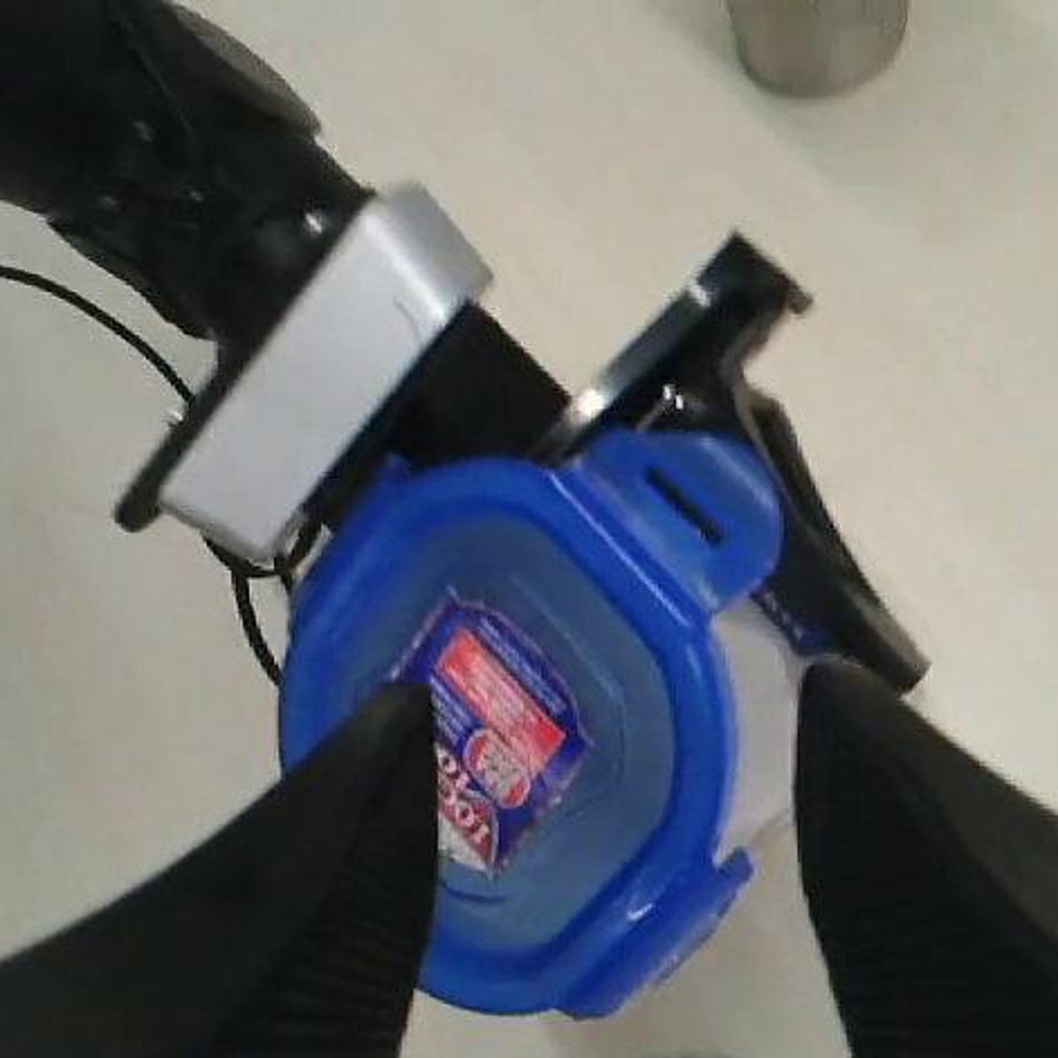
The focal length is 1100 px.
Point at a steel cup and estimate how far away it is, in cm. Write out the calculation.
Location: (821, 34)
Edge pixels: (737, 49), (897, 49)
Size in pixels = 897 − 737 = 160 px
Actual size ≈ 6.0 cm
Distance from the camera = focal length × actual size / size in pixels = 1100 × 6.0 / 160 = 41.2 cm
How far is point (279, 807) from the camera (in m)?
0.087
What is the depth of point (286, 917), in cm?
7.0
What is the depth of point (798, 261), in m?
0.411
